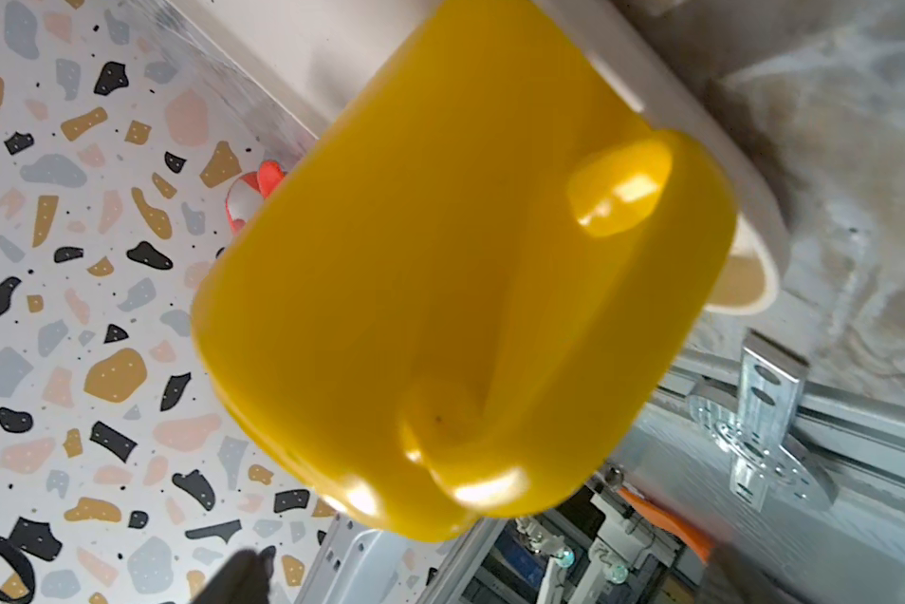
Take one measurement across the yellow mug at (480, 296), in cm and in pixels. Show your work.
Actual size ≈ 7.2 cm
Opposite edges: (309, 153), (631, 423)
Size in pixels = √((631 − 309)² + (423 − 153)²) = 420 px
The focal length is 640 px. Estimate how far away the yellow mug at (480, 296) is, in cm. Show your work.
Distance from the camera = focal length × actual size / size in pixels = 640 × 7.2 / 420 = 11.0 cm
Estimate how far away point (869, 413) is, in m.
0.186
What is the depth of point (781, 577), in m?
0.602
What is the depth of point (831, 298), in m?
0.151
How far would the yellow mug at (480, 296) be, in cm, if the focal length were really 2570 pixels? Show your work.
Distance from the camera = focal length × actual size / size in pixels = 2570 × 7.2 / 420 = 44.1 cm
